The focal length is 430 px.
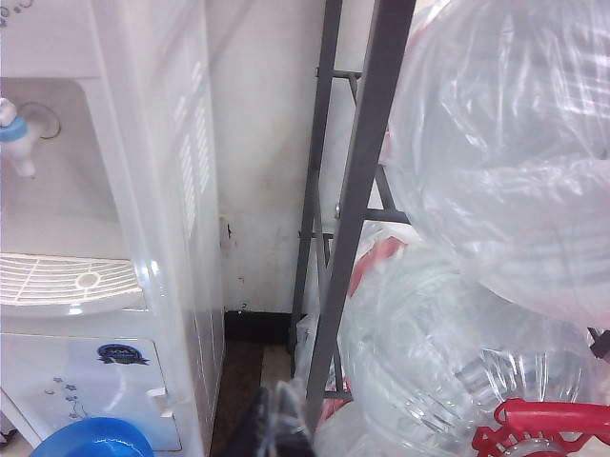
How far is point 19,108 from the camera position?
0.324m

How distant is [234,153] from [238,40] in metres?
0.172

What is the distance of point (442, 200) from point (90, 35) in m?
0.246

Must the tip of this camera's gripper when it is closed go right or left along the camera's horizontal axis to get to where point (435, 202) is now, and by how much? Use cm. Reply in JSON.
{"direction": "right", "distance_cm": 8.3}

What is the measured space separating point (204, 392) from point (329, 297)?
34.6 cm

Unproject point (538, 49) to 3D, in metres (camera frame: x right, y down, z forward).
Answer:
(0.108, -0.084, 0.206)

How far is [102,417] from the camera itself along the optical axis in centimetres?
59.0

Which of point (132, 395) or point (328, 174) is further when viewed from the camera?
point (328, 174)

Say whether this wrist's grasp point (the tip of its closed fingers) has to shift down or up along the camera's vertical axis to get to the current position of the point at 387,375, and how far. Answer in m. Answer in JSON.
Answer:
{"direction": "down", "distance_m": 0.109}

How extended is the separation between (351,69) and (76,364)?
0.500 meters

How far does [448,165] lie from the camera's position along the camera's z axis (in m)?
0.246

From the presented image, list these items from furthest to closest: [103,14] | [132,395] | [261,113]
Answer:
[261,113]
[132,395]
[103,14]

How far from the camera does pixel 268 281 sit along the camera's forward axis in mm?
902

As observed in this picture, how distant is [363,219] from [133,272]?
10.64 inches

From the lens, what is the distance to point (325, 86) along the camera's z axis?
0.593m

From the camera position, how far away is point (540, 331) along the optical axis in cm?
38.1

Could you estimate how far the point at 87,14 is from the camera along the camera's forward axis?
272 millimetres

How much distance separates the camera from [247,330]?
90.5cm

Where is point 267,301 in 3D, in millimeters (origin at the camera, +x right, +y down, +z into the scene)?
(-95, 163, 947)

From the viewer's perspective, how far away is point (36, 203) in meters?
0.417

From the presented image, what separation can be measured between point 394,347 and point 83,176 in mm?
327

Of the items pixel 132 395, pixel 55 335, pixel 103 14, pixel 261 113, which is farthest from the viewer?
pixel 261 113

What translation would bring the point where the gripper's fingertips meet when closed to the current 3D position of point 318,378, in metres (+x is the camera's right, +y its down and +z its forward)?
(0.018, 0.136, 0.401)

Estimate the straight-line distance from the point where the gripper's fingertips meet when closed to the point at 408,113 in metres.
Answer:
0.219

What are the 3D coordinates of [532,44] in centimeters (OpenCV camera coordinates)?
(10.6, -8.7, 20.8)

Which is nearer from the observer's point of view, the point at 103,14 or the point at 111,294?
the point at 103,14

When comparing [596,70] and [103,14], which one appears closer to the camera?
[596,70]
